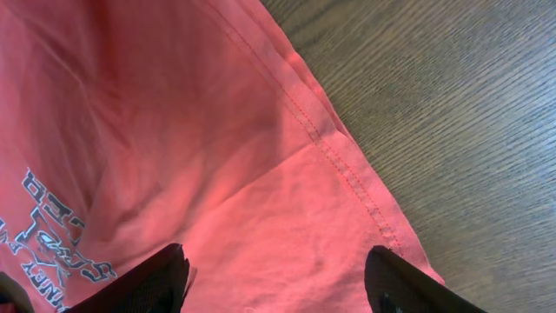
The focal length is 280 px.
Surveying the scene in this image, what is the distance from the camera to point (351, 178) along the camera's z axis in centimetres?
18.1

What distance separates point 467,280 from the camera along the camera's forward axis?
17.6 cm

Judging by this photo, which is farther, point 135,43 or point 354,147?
point 135,43

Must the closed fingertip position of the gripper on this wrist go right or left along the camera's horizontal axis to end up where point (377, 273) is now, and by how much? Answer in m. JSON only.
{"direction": "right", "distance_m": 0.031}

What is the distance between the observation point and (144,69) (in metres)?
0.212

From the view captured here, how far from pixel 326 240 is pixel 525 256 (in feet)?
0.375

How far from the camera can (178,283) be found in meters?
0.090

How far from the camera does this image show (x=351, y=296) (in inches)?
8.33

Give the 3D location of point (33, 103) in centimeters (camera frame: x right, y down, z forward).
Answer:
(-23.9, -5.2, 27.5)

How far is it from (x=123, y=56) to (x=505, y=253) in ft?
0.940

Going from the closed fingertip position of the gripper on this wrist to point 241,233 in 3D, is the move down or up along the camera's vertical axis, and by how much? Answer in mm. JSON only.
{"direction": "down", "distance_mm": 29}

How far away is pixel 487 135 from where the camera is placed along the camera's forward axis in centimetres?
14.4

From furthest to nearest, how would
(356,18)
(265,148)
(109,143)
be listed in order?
1. (109,143)
2. (265,148)
3. (356,18)

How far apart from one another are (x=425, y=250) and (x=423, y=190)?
0.140 feet

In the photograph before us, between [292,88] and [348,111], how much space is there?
0.123ft

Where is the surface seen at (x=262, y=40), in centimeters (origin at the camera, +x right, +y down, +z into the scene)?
(-0.8, -7.0, 17.2)

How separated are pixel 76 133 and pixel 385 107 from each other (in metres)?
0.276

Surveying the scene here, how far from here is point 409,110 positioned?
0.506 feet

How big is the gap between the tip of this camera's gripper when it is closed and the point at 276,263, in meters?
0.145

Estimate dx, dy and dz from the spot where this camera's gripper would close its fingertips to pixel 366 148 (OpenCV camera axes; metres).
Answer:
(0.055, -0.039, 0.076)

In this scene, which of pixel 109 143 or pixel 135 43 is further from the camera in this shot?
pixel 109 143

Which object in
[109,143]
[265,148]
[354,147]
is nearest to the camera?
[354,147]

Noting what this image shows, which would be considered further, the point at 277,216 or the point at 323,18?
the point at 277,216

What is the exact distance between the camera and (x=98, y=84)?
235 mm

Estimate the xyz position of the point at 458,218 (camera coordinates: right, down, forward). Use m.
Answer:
(0.108, 0.037, 0.165)

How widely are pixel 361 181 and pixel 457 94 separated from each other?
0.232ft

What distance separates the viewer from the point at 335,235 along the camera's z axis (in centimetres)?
20.0
